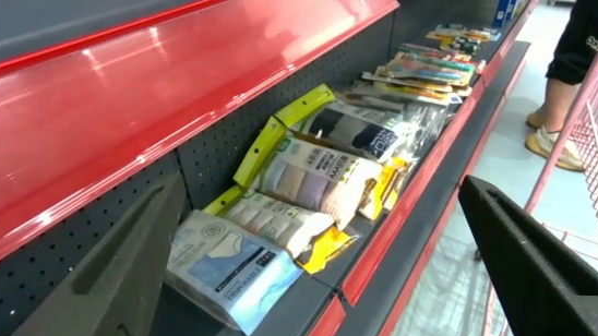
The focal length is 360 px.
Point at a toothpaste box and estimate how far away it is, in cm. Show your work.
Pixel: (234, 272)
Opposite edges: (202, 307), (251, 234)
Apparent span = √((251 − 202)² + (307 − 234)²) = 88 px
Physical span ≈ 12.4 cm
Distance from the camera = focal length × physical span ÷ apparent span = 360 × 12.4 ÷ 88 = 50.7 cm
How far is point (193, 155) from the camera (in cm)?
61.7
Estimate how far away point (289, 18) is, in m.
0.169
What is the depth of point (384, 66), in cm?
103.1
